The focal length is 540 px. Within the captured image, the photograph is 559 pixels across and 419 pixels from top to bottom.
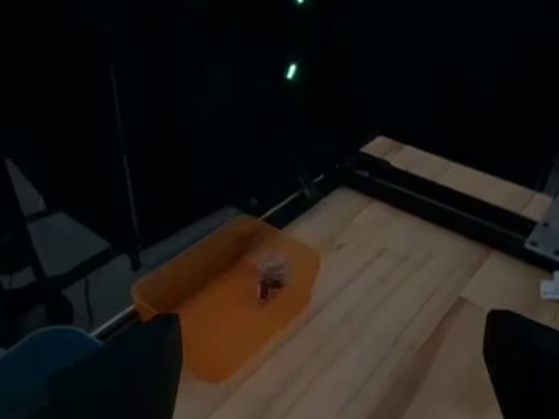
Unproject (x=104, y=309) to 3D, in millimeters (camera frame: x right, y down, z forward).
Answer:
(-607, 348, 1843)

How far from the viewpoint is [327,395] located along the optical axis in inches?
20.70

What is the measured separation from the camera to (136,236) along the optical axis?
1.943 m

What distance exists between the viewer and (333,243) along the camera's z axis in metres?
0.728

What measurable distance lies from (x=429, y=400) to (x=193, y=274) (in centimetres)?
29.2

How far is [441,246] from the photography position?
28.60 inches

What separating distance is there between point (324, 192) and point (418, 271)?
0.210m

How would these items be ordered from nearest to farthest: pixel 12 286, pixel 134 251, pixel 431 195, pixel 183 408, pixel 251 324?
pixel 183 408
pixel 251 324
pixel 431 195
pixel 12 286
pixel 134 251

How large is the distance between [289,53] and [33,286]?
1582 mm

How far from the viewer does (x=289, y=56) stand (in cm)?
42.7

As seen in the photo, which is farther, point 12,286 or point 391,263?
point 12,286

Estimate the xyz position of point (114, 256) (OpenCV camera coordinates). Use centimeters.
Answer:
(-63.8, 18.3, 206.8)

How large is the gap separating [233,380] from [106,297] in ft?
4.836

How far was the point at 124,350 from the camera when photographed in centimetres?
8.4

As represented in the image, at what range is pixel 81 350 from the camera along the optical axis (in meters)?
0.481

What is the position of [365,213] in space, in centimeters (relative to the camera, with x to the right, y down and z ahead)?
(12.6, 0.7, 78.6)

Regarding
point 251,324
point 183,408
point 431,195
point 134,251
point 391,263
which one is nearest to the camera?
point 183,408

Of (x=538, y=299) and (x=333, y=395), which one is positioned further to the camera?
(x=538, y=299)

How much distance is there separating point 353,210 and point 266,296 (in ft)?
0.766

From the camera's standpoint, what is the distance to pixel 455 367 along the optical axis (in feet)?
1.826

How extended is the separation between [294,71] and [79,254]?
1841 millimetres

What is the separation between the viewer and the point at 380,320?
0.612m

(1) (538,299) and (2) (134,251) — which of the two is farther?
(2) (134,251)
